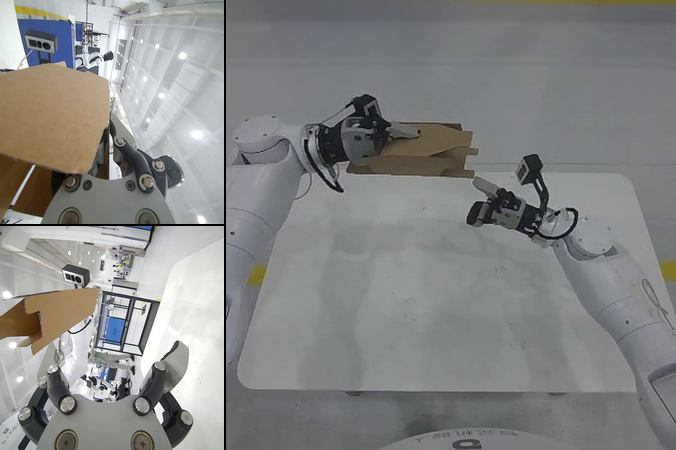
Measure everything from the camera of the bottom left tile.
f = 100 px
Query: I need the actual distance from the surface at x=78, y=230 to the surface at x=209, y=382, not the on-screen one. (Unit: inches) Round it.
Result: 170
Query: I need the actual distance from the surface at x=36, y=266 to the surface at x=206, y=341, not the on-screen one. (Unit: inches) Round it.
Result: 189
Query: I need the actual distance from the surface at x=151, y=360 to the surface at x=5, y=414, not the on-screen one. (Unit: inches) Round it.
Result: 188
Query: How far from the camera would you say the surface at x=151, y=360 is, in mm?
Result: 553
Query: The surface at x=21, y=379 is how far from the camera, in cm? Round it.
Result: 340
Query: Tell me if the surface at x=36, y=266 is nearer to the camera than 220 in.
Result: Yes.
